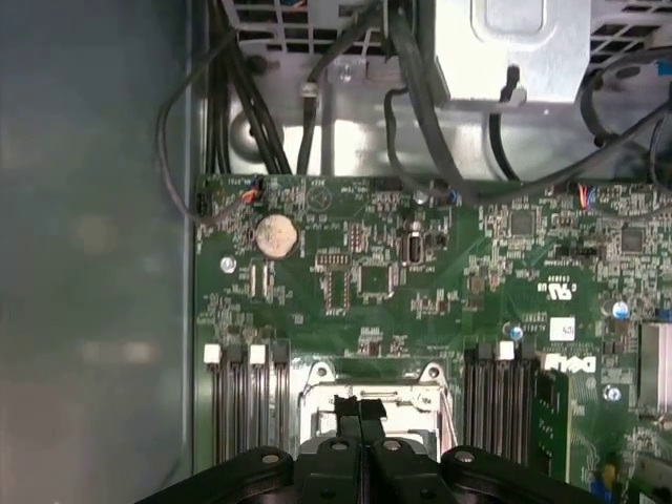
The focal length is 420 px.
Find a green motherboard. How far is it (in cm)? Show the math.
Position in the image: (347, 286)
Endpoints: (431, 451), (437, 198)
Size in pixels = √((437 - 431)² + (451 - 198)²) = 253 px
Physical size ≈ 12.6 cm
Distance = focal length × physical size / size in pixels = 420 × 12.6 / 253 = 20.9 cm
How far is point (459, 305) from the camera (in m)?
0.210
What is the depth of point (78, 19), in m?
0.112
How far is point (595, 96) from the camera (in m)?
0.226
